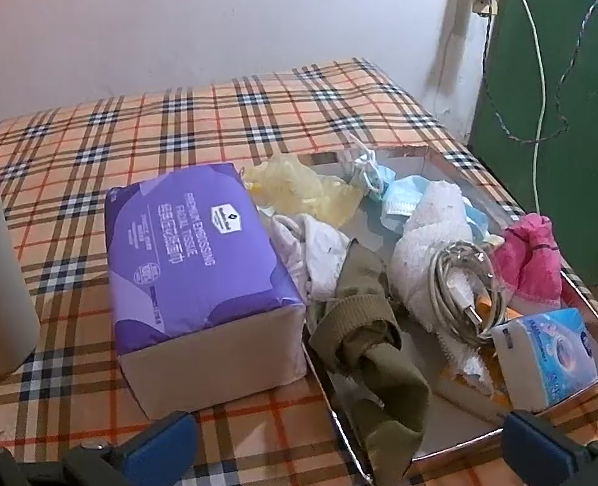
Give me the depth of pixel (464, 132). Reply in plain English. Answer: Around 127.7cm.
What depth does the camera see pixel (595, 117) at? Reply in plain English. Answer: 75.4cm or so.
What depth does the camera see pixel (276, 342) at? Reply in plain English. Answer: The depth is 24.2cm.
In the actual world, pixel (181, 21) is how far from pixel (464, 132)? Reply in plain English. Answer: Straight line: 81.2cm.
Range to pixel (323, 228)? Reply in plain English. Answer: I'd estimate 32.8cm.
